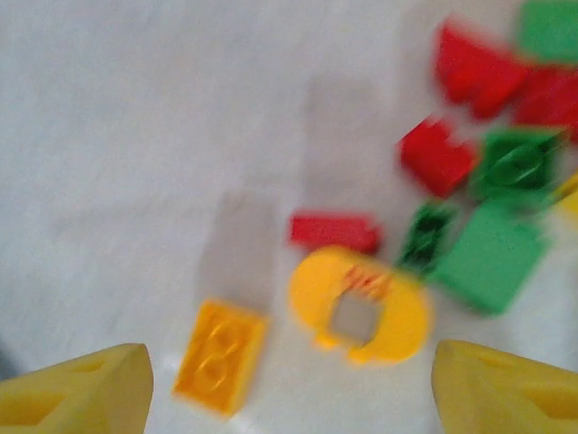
Tell me how far into the scene the orange-yellow brick located at column 222, row 356 sits, measured from the camera. Answer in centimetres.
About 20.0 cm.
depth of the red brick located at column 336, row 231
Answer in centimetres.
That's 19.2 cm.
Between the orange-yellow brick located at column 222, row 356 and the spot at pixel column 567, row 41, how far is it? Answer in centimetres.
Somewhere around 22.8 cm.
Of the spot at pixel column 567, row 41 and the spot at pixel column 337, row 19, which is a longer way from the camera?
The spot at pixel column 337, row 19 is the more distant one.
I'd like the distance from the camera to the spot at pixel column 198, row 185. Answer in centimetres.
About 24.8 cm from the camera.
